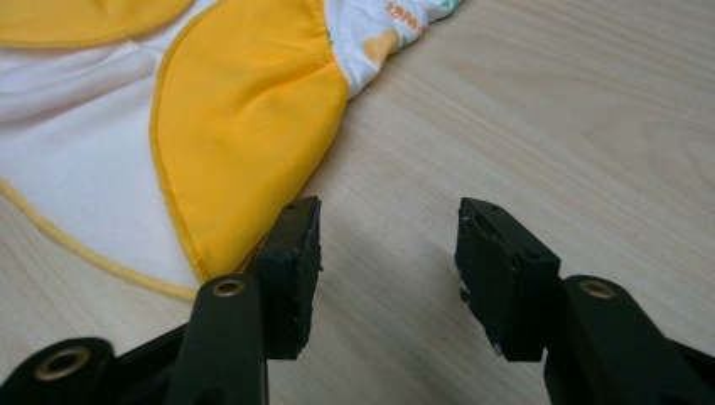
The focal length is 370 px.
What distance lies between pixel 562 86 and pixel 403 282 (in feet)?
0.349

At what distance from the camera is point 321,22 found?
0.531ft

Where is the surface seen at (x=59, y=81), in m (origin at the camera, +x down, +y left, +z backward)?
(-0.055, 0.137, -0.167)

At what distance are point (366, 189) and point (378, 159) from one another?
0.045 ft

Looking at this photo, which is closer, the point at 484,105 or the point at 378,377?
the point at 378,377

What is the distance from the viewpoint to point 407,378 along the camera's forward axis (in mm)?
103

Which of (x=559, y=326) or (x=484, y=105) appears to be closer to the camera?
(x=559, y=326)

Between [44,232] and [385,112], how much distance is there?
0.439ft

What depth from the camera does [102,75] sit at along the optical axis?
0.550 ft

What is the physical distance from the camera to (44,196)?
0.454ft

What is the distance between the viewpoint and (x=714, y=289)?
0.109 meters

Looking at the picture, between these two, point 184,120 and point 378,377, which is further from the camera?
point 184,120

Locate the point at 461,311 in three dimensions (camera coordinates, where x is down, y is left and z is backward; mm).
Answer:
(33, -31, -110)

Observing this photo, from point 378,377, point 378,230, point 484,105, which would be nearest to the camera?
point 378,377

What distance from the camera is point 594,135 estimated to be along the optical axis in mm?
138

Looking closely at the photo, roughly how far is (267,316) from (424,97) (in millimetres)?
113

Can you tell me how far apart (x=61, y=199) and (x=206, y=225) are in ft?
0.207

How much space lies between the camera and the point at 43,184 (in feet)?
0.462

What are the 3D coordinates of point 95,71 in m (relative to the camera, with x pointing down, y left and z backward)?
(-0.061, 0.121, -0.169)

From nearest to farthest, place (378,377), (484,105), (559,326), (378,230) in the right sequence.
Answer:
1. (559,326)
2. (378,377)
3. (378,230)
4. (484,105)

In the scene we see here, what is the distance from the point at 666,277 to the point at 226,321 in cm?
12.8

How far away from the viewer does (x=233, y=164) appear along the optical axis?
0.133 meters

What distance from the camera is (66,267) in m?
0.124
